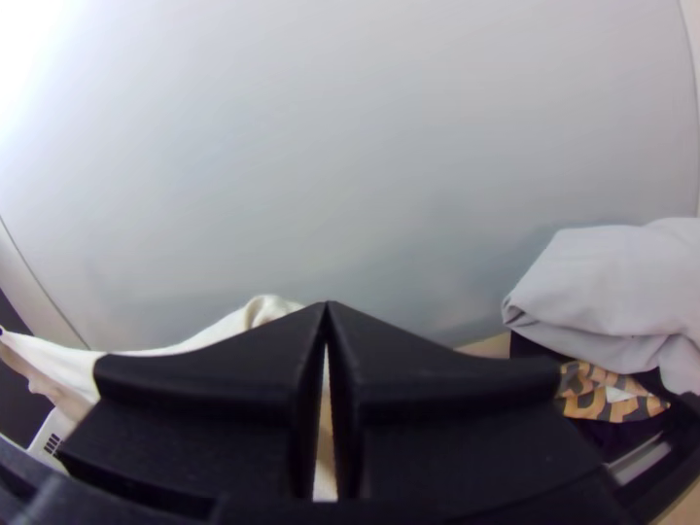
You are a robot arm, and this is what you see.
Which is farther out, the point at (570,231) or the point at (61,84)? Answer: The farther one is the point at (61,84).
Assess if the point at (218,219) is at a larger distance from the camera than the point at (596,239). Reply YES or NO. Answer: YES
In terms of distance from the camera, by what margin does the point at (197,193) exceed the point at (360,69)? Answer: It's 0.127 m deeper.
Give the 3D distance separating the point at (596,239) and the point at (197,193). Answer: Looks like 0.595 m.
What depth would a depth sensor at the camera report for the point at (57,326)? Answer: 0.926 m from the camera.
How far do you reckon the point at (57,326) is from the point at (61,84)? Answer: Around 0.993 m, point to point.
